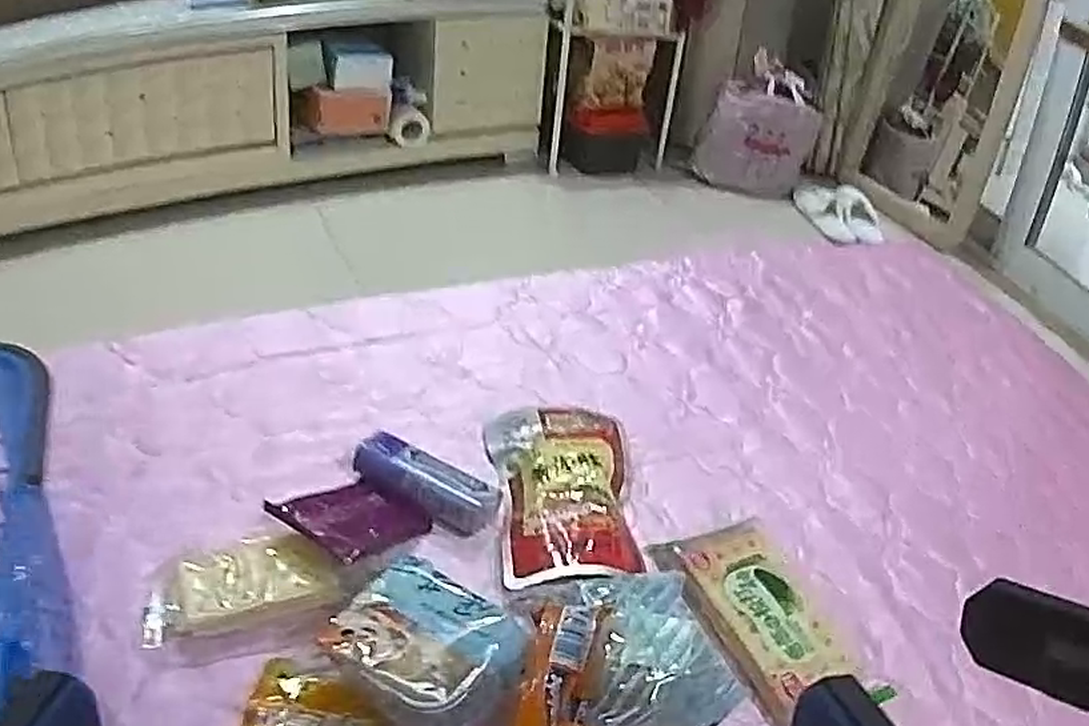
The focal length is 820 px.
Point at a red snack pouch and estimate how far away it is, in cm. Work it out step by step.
Position in the image: (563, 458)
Opposite edges: (509, 501), (625, 484)
Apparent size = √((625 - 509)² + (501 - 484)²) = 117 px
Real size ≈ 6.5 cm
Depth = focal length × real size / apparent size = 820 × 6.5 / 117 = 45.6 cm
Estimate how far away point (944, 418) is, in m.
0.521
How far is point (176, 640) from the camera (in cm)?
36.5
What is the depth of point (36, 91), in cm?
133.1
